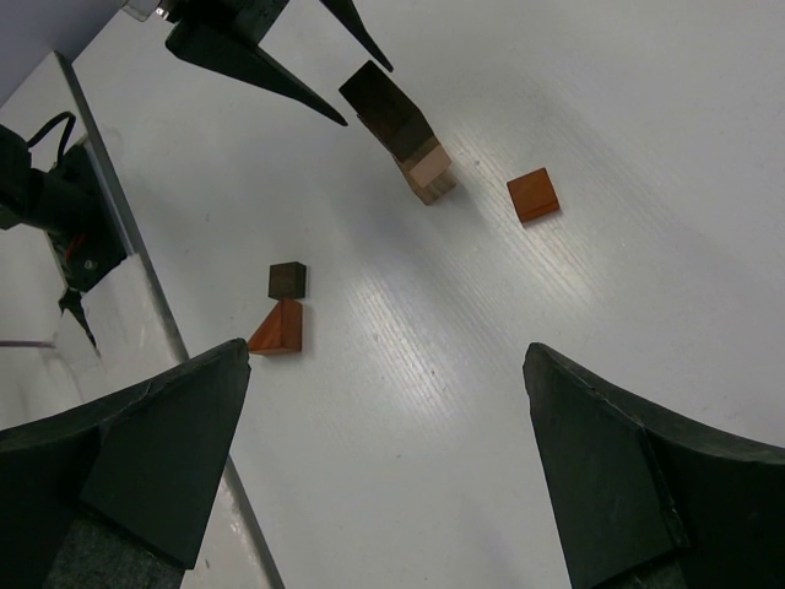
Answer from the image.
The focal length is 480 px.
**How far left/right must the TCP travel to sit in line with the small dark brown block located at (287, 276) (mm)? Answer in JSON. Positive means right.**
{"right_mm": -96}

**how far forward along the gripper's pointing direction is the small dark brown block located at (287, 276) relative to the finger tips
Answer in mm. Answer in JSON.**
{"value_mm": 196}

